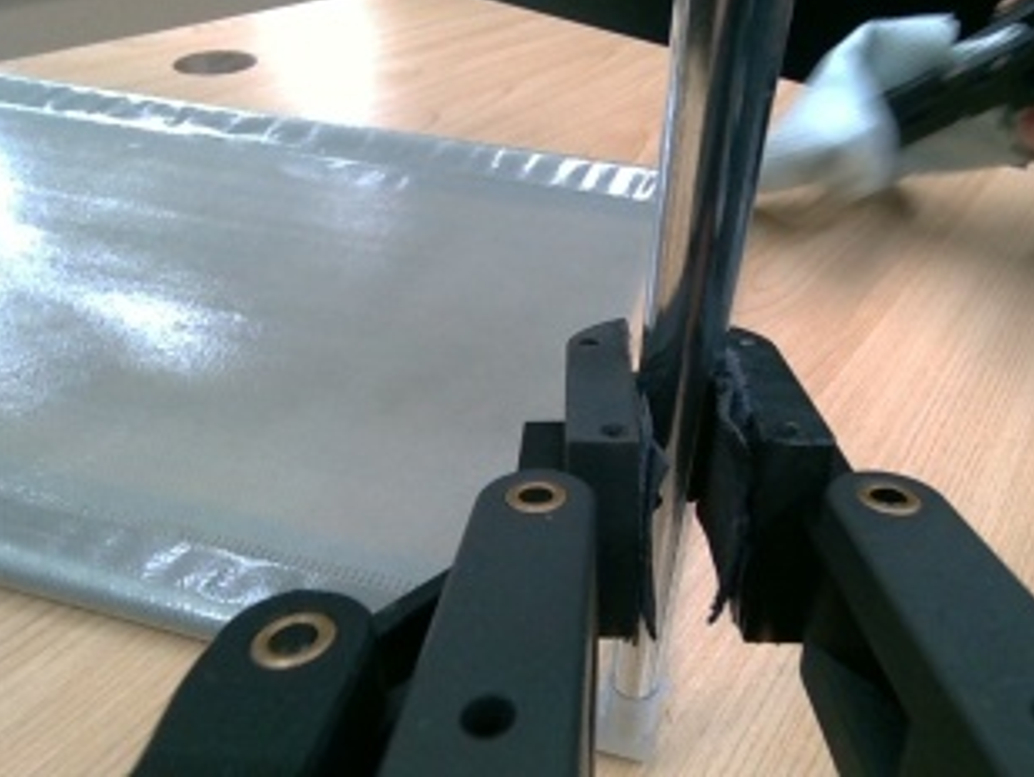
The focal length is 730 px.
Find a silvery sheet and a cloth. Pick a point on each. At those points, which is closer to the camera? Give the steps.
Silvery sheet: pixel (235, 313), depth ≈ 26.0 cm
Cloth: pixel (831, 149), depth ≈ 32.0 cm
Comparison: 26.0 < 32.0
Closer to the camera: silvery sheet
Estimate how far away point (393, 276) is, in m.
0.28
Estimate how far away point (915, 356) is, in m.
0.26
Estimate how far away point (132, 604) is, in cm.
17.1
